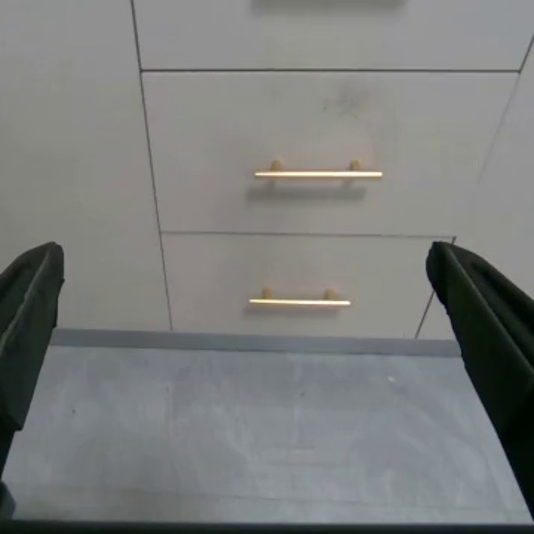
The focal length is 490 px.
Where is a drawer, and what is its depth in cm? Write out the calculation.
Position in the image: (401, 120)
Endpoints: (153, 154), (485, 154)
Apparent size = 485 - 153 = 332 px
Physical size: about 38.9 cm
Distance from the camera = focal length * physical size / apparent size = 490 * 38.9 / 332 = 57.4 cm
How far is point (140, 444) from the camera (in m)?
0.76
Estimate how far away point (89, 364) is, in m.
0.87
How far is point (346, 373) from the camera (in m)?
0.85
